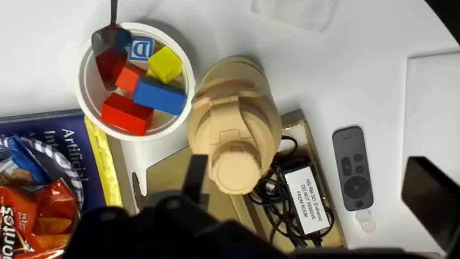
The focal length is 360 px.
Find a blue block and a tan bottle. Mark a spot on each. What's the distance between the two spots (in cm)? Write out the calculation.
Blue block: pixel (157, 96), depth ~ 45.7 cm
Tan bottle: pixel (234, 128), depth ~ 28.8 cm
Gap across the image ~ 10.6 cm
Depth gap = 45.7 - 28.8 = 16.9 cm
Distance = sqrt(gap across the image**2 + depth gap**2) = sqrt(10.6**2 + 16.9**2) = 19.9 cm
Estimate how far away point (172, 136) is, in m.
0.55
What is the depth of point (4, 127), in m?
0.50
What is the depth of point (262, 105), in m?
0.32
